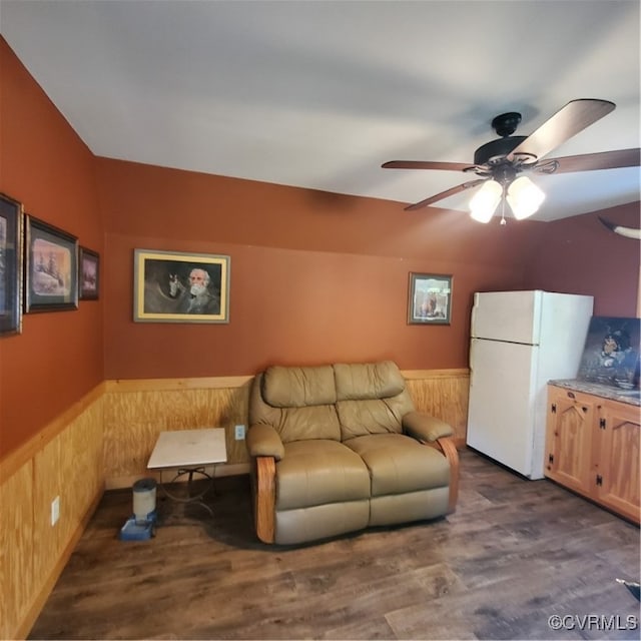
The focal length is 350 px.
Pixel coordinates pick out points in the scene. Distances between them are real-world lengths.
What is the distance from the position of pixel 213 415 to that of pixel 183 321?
85 centimetres

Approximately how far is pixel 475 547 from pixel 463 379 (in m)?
1.85

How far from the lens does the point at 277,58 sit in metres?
1.36

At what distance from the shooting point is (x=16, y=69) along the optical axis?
138 centimetres

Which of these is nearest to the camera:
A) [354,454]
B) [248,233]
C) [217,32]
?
[217,32]

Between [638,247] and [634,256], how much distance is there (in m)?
0.08

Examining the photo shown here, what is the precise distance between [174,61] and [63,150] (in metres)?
0.92

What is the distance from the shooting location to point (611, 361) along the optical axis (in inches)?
117

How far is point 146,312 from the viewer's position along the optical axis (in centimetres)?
278

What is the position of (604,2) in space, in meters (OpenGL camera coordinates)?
(0.89, 1.00, -1.09)

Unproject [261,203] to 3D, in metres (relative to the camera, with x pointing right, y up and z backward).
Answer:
(-0.46, 0.92, -2.73)

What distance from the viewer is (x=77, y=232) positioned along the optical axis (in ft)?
6.92

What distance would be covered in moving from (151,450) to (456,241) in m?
3.36

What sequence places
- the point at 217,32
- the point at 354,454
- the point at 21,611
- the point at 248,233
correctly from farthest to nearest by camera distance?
1. the point at 248,233
2. the point at 354,454
3. the point at 21,611
4. the point at 217,32

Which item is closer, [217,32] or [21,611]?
[217,32]

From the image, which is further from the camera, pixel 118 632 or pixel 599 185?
pixel 599 185

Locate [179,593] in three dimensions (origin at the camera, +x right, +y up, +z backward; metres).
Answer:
(-0.73, -1.42, -1.80)

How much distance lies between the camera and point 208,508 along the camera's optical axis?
8.21ft

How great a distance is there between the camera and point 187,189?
8.34 ft

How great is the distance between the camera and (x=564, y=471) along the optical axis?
2934mm

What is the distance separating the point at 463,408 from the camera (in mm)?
3791

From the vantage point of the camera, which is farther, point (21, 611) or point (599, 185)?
point (599, 185)

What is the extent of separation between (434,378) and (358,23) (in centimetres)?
317
